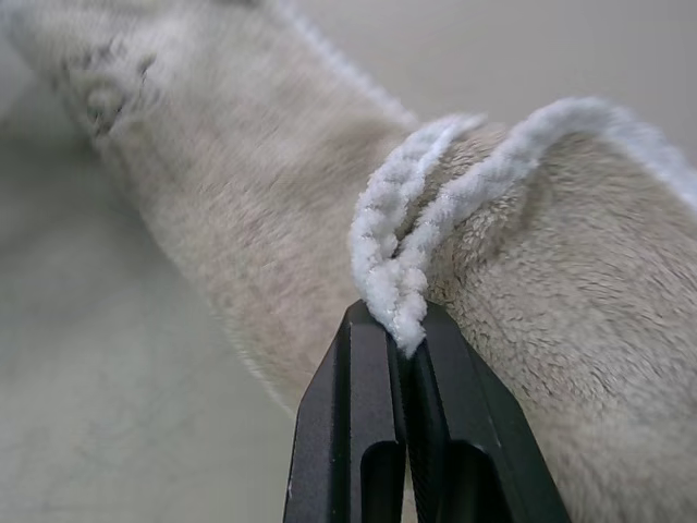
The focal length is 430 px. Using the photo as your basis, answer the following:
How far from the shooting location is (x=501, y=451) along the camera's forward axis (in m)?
0.060

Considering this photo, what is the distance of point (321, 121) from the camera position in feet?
0.428

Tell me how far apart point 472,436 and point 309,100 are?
0.365ft

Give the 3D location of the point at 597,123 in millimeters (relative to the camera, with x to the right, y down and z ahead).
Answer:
(58, -32, 98)

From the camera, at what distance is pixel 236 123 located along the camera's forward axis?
13.1 centimetres

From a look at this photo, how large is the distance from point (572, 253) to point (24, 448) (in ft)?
0.634

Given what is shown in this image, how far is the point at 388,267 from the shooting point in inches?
3.31

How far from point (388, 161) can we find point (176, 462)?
0.132m

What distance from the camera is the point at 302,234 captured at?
0.114 m

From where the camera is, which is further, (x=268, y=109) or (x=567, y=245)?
(x=268, y=109)

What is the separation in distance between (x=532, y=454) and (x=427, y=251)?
0.138 feet

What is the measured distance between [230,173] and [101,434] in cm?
11.3

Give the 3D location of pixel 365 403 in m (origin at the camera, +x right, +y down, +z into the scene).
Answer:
(0.003, 0.021, 0.063)

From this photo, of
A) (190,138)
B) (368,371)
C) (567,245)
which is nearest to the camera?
(368,371)

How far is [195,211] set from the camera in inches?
4.89

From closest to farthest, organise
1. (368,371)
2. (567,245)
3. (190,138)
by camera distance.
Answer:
(368,371) → (567,245) → (190,138)

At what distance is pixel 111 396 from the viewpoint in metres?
0.165

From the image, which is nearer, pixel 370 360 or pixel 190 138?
pixel 370 360

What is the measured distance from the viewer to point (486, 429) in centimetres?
6.2

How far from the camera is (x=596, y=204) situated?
97 millimetres

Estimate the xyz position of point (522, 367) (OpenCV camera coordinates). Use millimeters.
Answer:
(38, 23, 91)

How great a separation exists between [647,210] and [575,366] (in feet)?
0.124

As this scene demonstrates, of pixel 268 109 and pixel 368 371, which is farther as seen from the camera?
pixel 268 109
